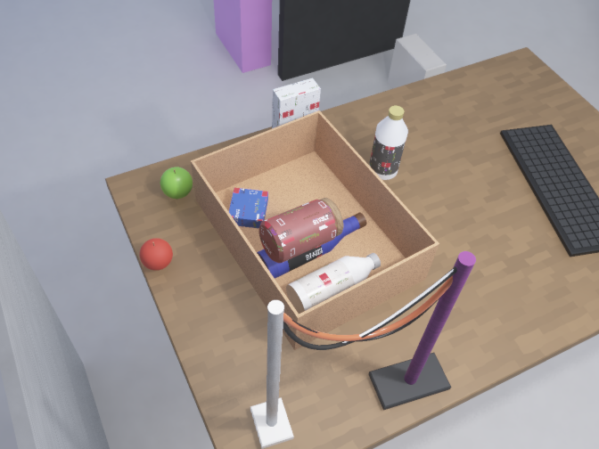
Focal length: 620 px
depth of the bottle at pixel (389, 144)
128 cm.
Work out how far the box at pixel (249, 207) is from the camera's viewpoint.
126 cm.
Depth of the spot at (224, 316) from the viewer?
114 cm.
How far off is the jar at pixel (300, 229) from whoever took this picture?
109 cm.
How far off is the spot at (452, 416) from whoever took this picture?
183 cm.
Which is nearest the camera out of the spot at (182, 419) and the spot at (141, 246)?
The spot at (141, 246).
